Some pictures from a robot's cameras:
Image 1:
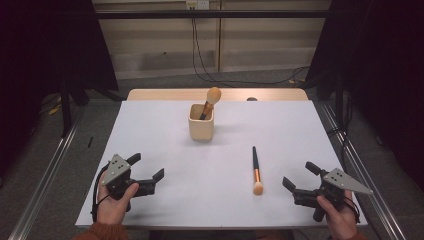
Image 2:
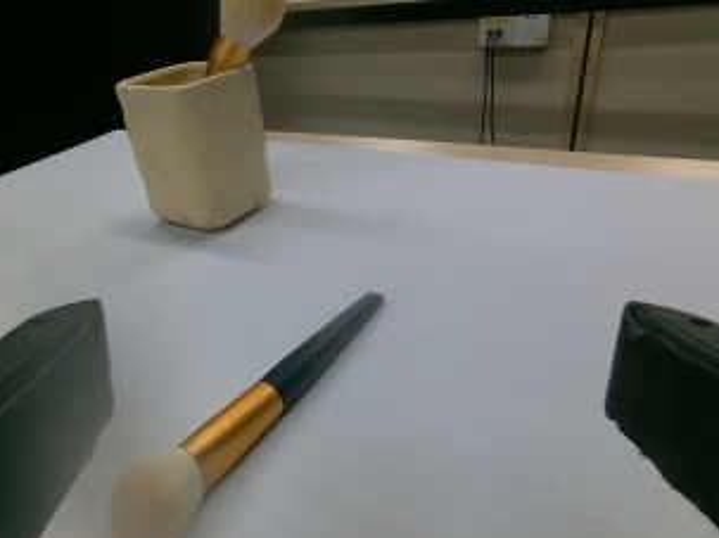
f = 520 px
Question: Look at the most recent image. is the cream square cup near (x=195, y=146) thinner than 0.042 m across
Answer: no

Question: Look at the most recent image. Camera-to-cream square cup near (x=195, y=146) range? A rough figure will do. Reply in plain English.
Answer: About 0.35 m from the camera.

